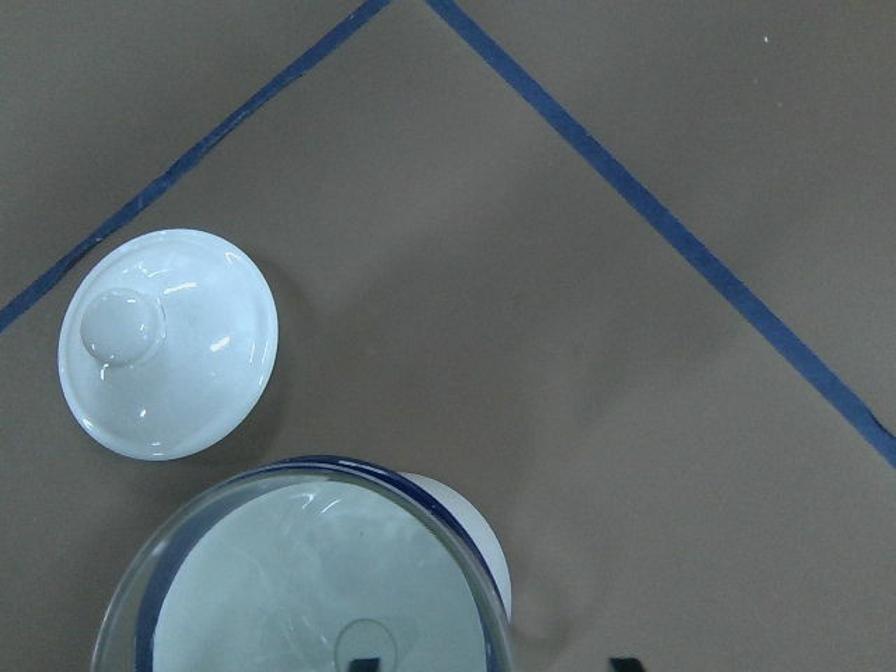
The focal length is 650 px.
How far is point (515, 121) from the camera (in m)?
0.305
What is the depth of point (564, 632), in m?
0.262
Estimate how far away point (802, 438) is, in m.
0.260
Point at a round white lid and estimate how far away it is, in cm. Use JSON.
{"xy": [170, 335], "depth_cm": 28.7}
